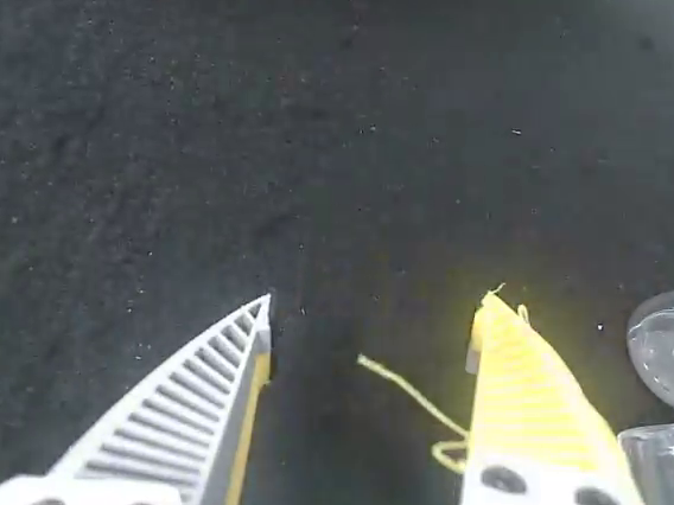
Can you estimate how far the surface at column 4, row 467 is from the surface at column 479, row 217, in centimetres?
Best guess: 17.8 centimetres.
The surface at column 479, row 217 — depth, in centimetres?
About 21.8 centimetres from the camera.
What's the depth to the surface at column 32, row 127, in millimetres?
Around 188 millimetres.
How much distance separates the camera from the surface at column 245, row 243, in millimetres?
I'd estimate 187 millimetres.
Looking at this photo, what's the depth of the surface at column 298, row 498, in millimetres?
Looks like 158 millimetres.
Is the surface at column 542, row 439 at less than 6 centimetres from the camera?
no
